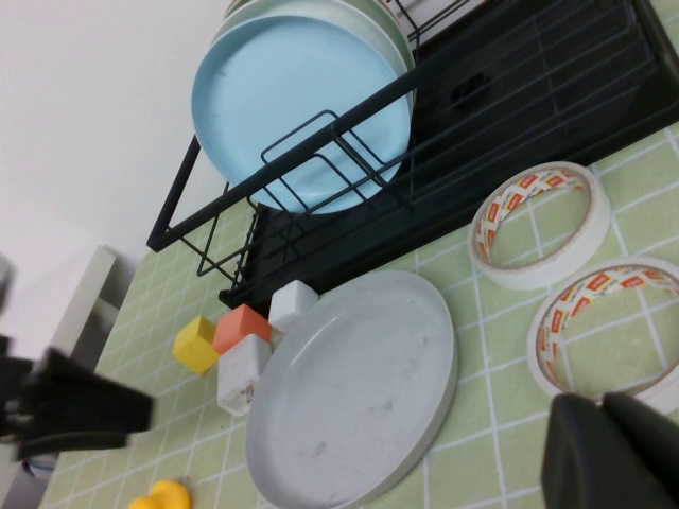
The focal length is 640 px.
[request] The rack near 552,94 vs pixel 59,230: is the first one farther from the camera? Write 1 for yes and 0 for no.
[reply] 0
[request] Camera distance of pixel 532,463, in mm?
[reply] about 349 mm
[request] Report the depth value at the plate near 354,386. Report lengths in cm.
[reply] about 47.5 cm
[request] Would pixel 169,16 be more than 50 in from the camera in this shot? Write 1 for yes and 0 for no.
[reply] 0
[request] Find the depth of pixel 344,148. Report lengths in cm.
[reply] about 51.7 cm
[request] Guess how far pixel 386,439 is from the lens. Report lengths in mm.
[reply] about 424 mm
